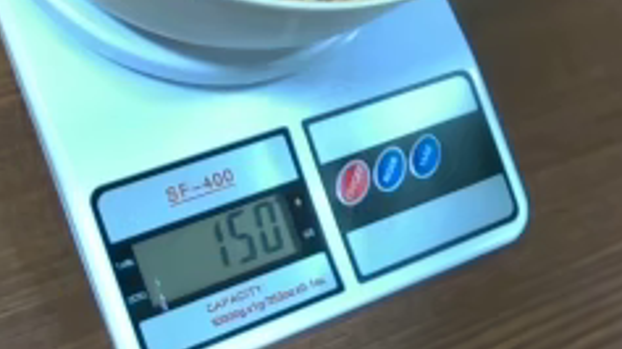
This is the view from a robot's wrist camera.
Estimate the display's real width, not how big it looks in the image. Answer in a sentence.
To grasp the display, the gripper must open about 2.0 cm.

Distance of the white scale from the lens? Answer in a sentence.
The camera's distance to the white scale comes out to 27.1 cm.

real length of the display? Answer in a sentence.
The estimate for the length of the display is 4.9 cm.

